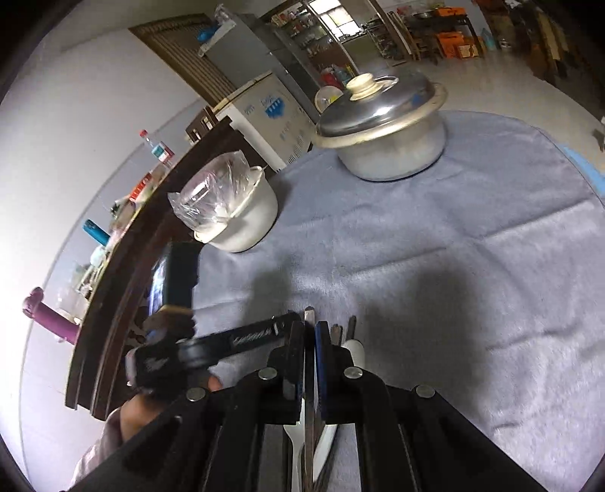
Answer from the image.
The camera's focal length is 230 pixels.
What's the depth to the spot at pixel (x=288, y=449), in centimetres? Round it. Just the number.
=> 18
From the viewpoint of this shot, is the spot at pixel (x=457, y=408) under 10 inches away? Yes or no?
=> yes
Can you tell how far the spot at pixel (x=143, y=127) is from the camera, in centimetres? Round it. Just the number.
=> 125
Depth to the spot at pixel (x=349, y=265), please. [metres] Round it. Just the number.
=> 0.27
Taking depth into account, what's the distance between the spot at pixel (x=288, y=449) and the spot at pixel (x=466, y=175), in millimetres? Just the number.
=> 378
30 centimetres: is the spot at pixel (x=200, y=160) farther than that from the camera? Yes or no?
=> yes
